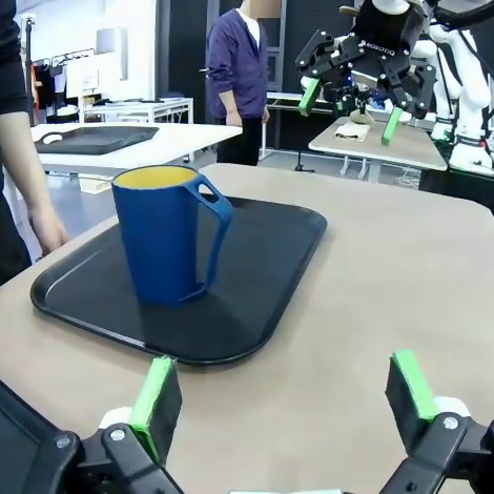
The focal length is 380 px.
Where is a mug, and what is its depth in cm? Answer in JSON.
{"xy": [164, 232], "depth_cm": 31.3}
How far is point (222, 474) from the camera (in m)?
0.20
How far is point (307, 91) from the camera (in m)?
0.38
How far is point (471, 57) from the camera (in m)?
1.34
